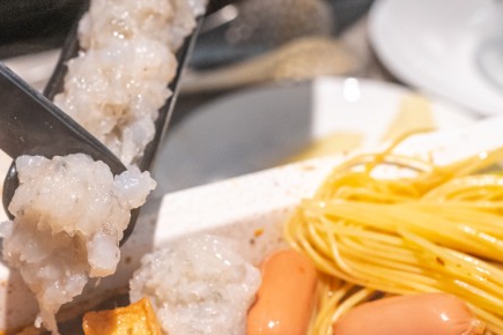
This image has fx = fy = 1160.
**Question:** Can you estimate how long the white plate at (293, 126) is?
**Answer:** 13.9 cm

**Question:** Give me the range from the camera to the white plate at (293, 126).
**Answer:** 52.2 cm

